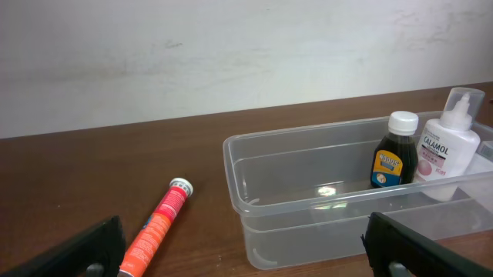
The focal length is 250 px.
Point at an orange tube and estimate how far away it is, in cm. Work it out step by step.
Pixel: (139, 254)
Opposite edges: (145, 224), (164, 235)
Size in the image = sqrt((164 - 145)^2 + (235 - 224)^2) = 22 px
True size ≈ 2.5 cm
Distance = focal length * true size / size in the image = 250 * 2.5 / 22 = 28.4 cm
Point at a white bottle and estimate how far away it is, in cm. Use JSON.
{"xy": [449, 141], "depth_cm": 29.8}
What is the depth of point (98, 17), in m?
0.50
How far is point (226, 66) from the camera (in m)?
0.59
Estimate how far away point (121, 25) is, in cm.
51.6
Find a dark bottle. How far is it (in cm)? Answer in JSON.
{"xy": [394, 165], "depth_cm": 31.8}
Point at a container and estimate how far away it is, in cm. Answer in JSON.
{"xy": [286, 193], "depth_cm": 36.4}
